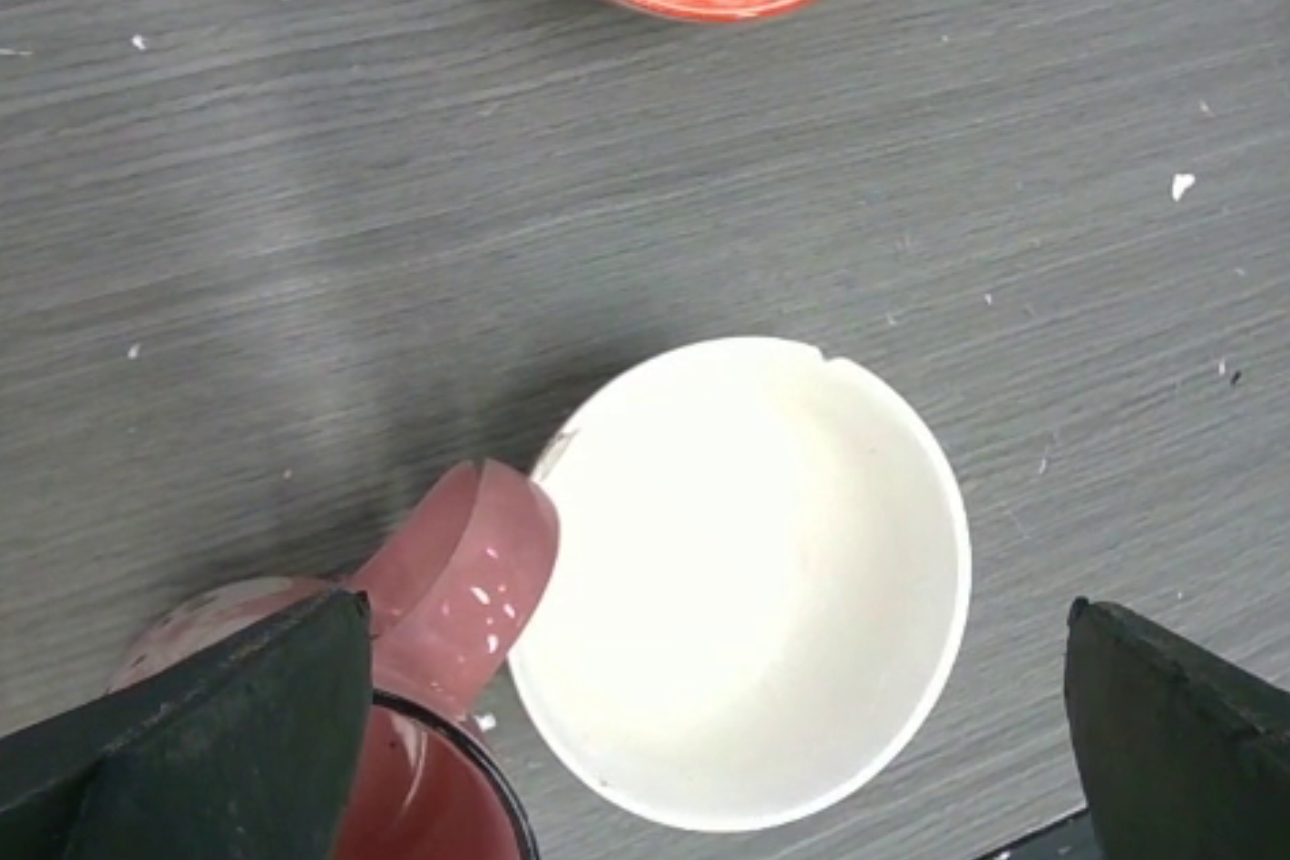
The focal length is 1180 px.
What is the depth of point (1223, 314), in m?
0.393
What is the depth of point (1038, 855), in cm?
38.4
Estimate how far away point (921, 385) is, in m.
0.355
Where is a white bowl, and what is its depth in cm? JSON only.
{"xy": [730, 659], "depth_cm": 31.6}
